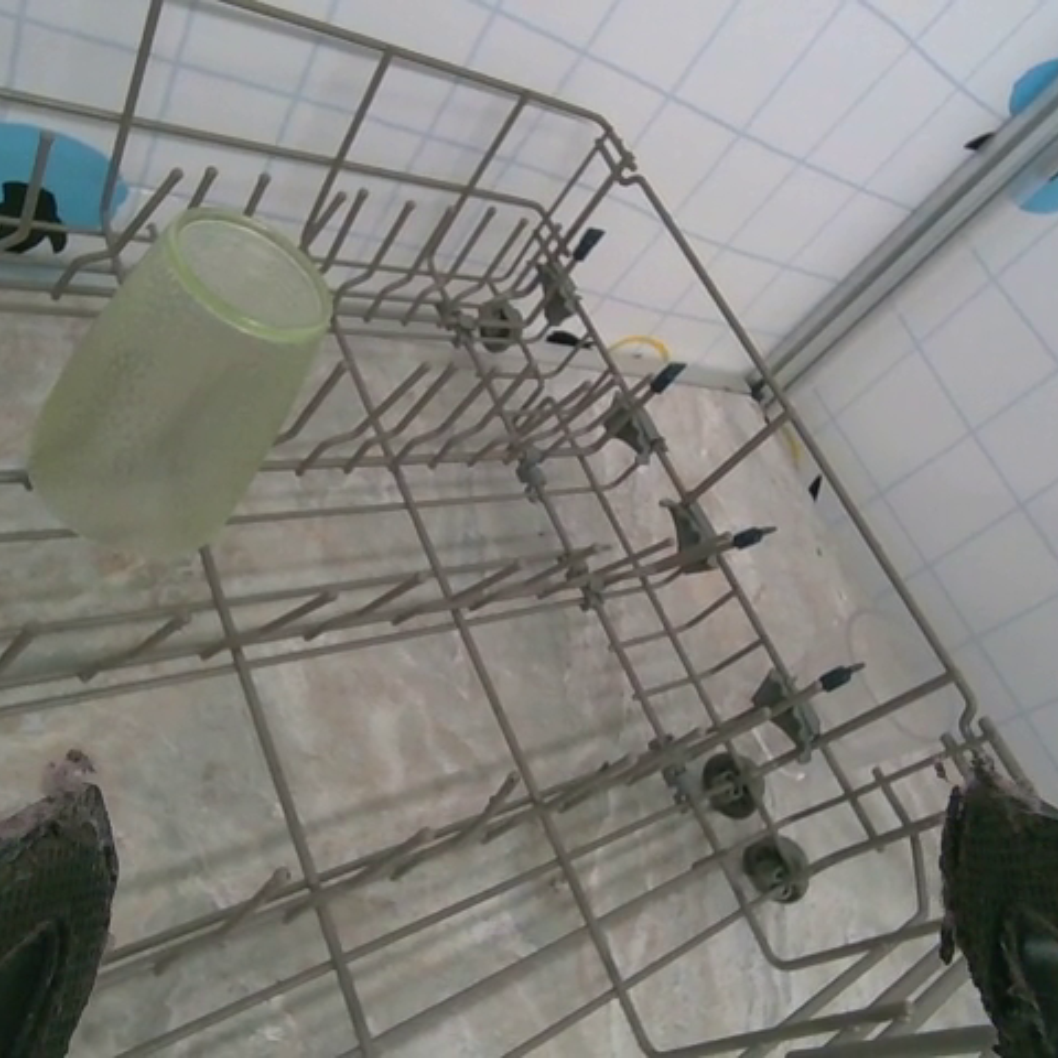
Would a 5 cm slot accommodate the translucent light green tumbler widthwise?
no
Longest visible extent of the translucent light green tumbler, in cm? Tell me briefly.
13.0 cm or so.
